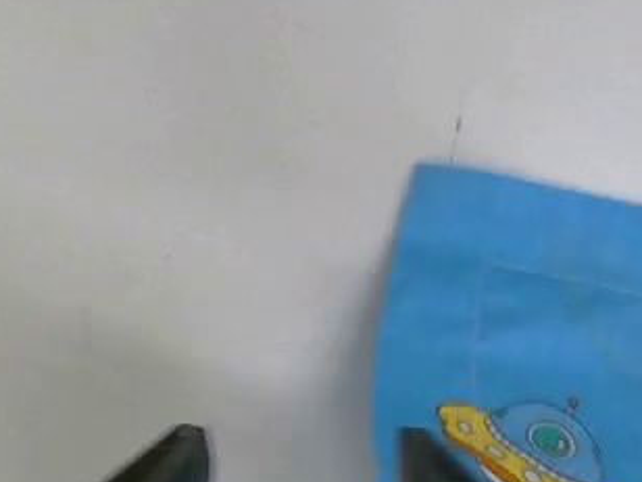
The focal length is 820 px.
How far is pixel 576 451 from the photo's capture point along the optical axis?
9.65 inches

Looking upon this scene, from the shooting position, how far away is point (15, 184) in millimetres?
266

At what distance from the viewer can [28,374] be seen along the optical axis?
260mm

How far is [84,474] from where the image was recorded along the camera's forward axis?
0.839 feet

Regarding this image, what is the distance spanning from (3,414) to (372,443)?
0.120m

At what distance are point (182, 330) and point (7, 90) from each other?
0.312 feet

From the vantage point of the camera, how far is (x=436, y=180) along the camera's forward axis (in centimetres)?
25.6

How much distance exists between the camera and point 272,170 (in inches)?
10.26

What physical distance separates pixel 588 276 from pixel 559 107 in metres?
0.053

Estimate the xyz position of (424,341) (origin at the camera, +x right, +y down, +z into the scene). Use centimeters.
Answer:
(3.2, 3.1, 25.1)

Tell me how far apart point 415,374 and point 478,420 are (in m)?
0.024

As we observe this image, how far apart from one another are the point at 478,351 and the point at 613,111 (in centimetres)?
8.4

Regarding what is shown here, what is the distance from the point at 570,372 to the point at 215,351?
11.1 cm

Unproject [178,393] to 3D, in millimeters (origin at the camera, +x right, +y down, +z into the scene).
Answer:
(-45, 48, 256)

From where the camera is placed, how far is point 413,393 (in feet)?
0.820

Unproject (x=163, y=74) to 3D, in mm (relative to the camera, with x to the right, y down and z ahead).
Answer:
(-49, -51, 266)

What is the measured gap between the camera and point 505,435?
0.809 feet

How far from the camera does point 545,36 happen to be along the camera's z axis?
0.259 m
